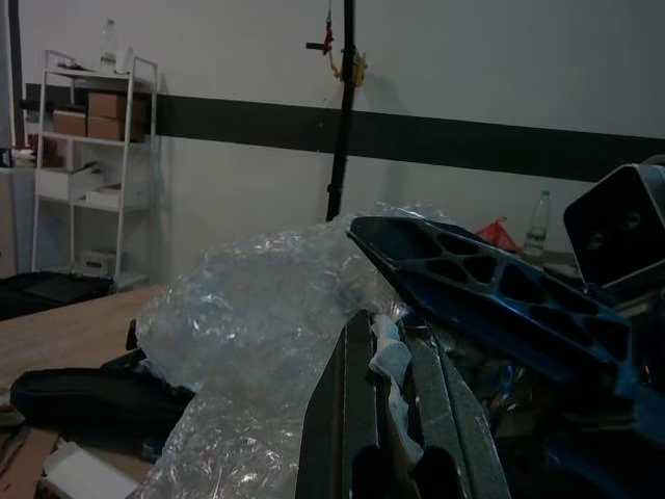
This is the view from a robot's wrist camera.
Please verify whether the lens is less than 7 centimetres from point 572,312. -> no
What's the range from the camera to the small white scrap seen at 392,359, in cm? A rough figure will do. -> 8 centimetres
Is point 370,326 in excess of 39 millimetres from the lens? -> yes
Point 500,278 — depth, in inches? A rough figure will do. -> 4 inches
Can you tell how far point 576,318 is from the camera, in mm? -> 102 millimetres
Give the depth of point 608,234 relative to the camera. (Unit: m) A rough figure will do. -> 0.17 metres
